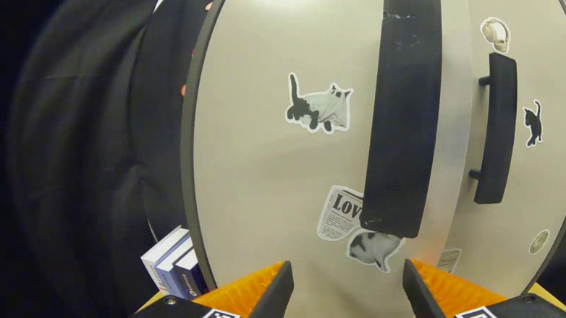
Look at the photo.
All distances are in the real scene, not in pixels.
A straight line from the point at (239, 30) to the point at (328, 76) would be 11.6 centimetres long.
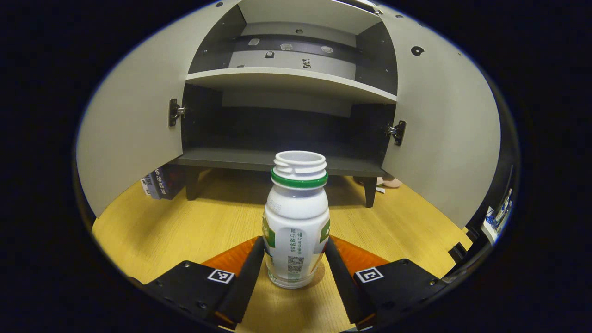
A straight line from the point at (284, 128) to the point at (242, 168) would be 28.4 centimetres long.
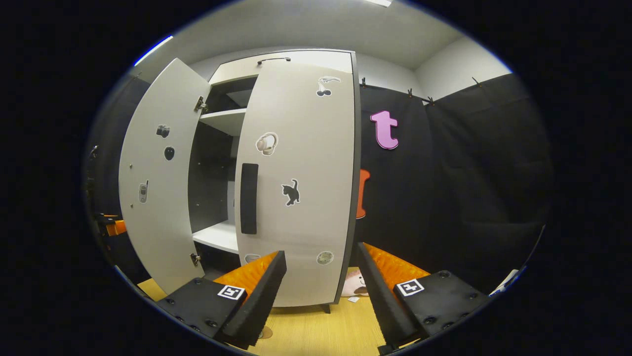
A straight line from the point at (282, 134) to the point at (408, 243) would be 103.9 centimetres long.
